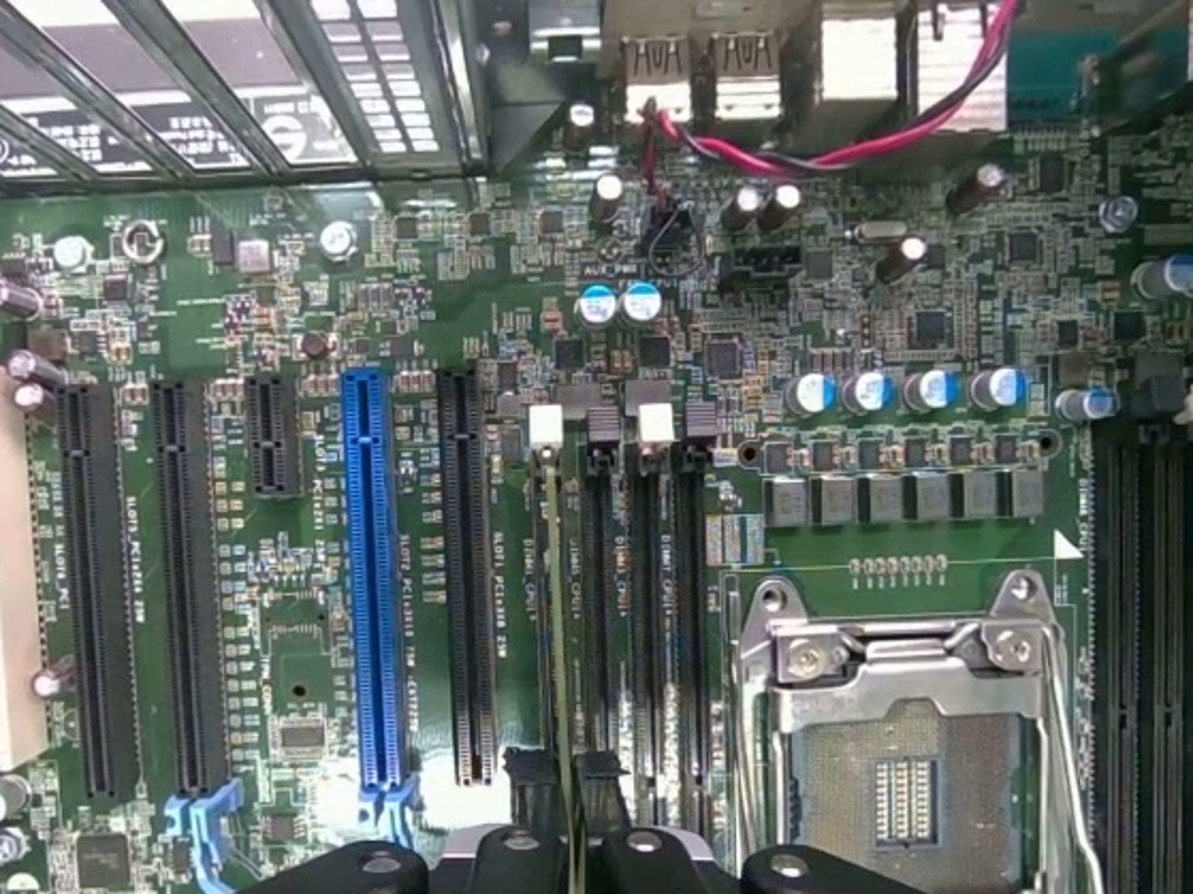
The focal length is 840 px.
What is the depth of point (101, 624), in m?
0.183
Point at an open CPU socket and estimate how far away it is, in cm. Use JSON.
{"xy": [908, 788], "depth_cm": 18.6}
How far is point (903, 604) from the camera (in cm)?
18.6
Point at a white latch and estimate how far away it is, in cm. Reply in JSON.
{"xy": [545, 423], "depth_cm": 16.9}
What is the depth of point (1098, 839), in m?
0.187
